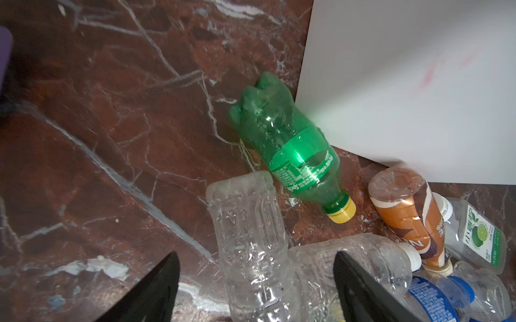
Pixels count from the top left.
> Could you work out the full three-part move from my fingertips to the green bottle at (290, 148)? A rough figure will do.
0.03 m to the right, 0.03 m up and 0.08 m forward in the hand's frame.
